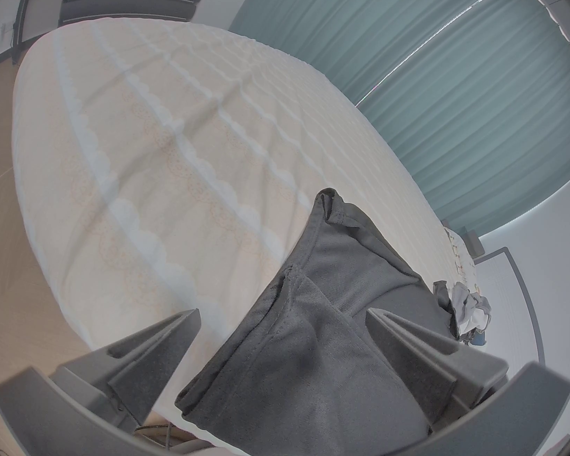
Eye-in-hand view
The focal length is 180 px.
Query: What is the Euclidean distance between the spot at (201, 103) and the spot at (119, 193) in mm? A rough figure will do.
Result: approx. 145 mm
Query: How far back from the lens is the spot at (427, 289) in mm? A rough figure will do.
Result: approx. 309 mm
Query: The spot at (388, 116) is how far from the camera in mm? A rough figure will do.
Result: approx. 1221 mm
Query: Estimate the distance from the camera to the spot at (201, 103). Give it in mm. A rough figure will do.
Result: approx. 170 mm
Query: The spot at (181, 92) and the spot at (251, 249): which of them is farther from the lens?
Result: the spot at (181, 92)
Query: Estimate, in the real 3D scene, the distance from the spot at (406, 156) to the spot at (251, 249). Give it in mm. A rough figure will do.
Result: approx. 1720 mm
